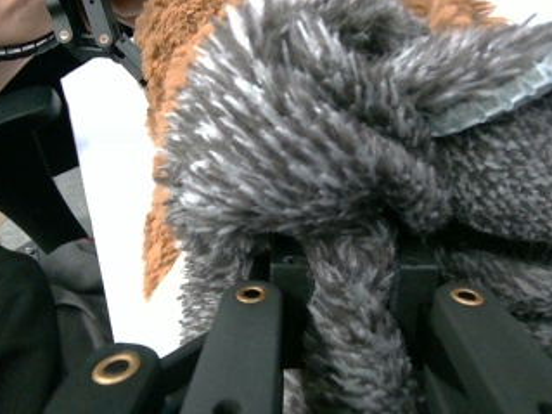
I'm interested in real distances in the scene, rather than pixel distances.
Now find how far the point at (52, 342) is from the point at (286, 364).
roughly 30 cm
Give the depth of the point at (383, 92) relative to the camera.
roughly 7 cm
I need the actual distance from the point at (519, 103) to the point at (372, 260), not the on-screen one.
roughly 4 cm
Compute the depth of the point at (286, 364) in camera coordinates.
roughly 8 cm
